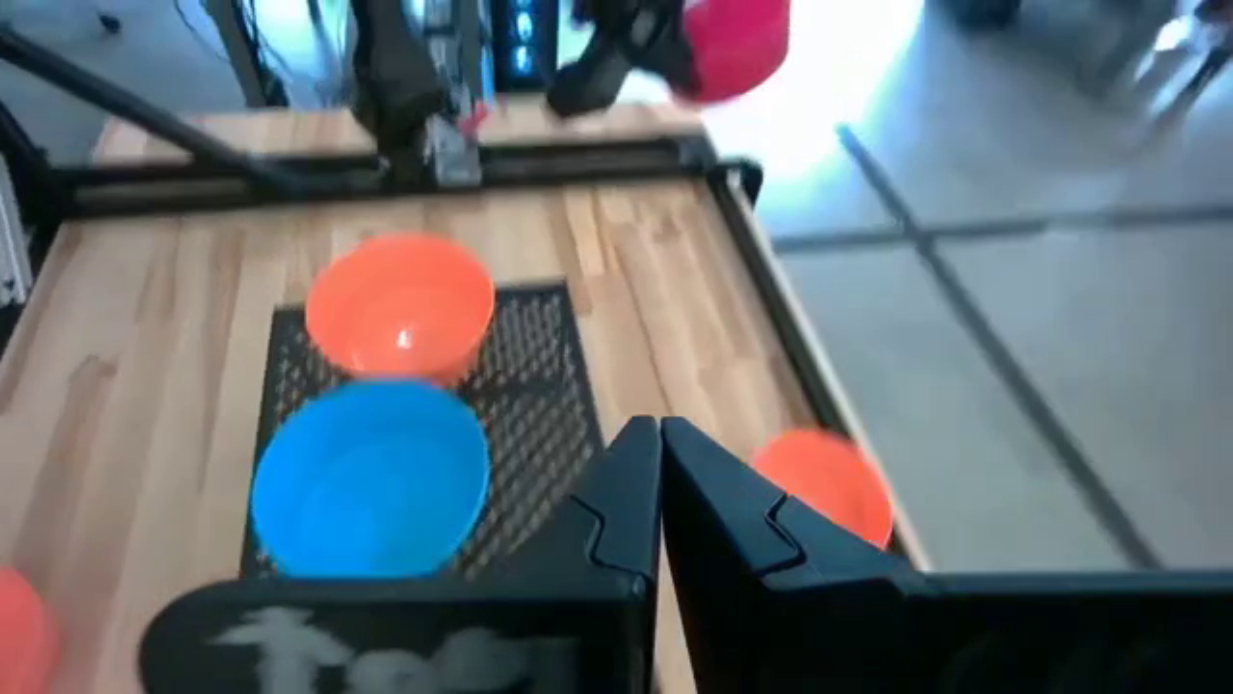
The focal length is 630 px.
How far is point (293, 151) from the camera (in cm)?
76.8
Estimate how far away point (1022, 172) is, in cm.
238.1
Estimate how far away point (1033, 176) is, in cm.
237.8
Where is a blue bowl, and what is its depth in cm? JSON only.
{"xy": [370, 484], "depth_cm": 36.7}
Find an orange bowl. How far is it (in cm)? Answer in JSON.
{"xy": [399, 307], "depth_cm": 44.8}
